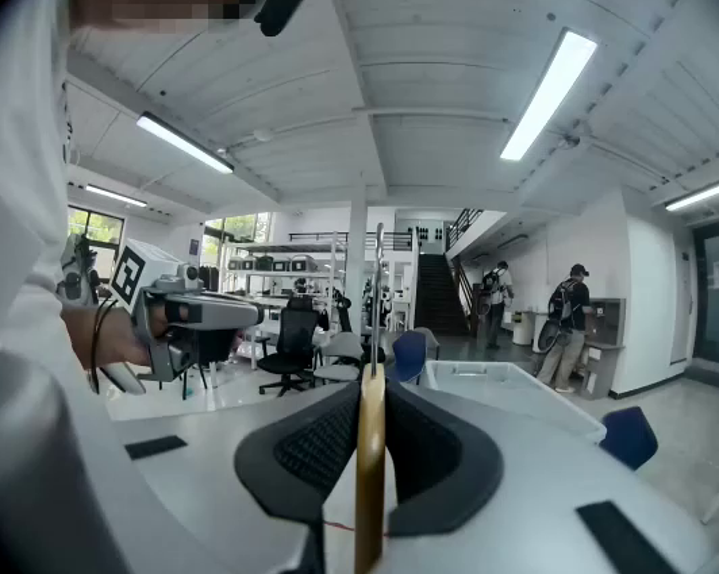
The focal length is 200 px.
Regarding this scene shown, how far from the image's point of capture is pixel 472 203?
2.664 metres

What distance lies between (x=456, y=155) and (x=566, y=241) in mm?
2617

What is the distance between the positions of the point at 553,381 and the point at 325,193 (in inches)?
178.21

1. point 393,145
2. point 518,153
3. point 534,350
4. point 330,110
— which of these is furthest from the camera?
point 534,350

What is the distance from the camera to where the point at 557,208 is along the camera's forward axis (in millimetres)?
2252

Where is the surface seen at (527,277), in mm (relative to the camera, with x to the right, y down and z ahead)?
(3823, -207, 3767)

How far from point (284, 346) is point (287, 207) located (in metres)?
2.387

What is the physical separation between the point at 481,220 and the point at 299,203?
3687mm

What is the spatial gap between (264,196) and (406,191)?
2.322 meters

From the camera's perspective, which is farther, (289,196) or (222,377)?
(289,196)

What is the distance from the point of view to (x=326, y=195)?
3150 millimetres

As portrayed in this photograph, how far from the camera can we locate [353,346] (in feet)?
7.154

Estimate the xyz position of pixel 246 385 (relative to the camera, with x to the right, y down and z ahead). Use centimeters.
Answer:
(-142.9, 122.9, 228.1)

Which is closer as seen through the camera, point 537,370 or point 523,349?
point 537,370

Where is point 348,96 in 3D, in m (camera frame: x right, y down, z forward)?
(-0.134, -1.608, 1.350)

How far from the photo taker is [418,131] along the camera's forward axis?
5.632 feet

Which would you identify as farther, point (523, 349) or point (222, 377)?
point (523, 349)

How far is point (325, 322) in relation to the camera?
8.393ft

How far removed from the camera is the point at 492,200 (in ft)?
8.442

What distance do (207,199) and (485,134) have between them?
479.6 centimetres

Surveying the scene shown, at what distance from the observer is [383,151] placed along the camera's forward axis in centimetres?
213.0

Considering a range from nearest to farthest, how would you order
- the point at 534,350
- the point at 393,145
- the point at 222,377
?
the point at 393,145 → the point at 222,377 → the point at 534,350

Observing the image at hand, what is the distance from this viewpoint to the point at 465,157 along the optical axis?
197.0cm
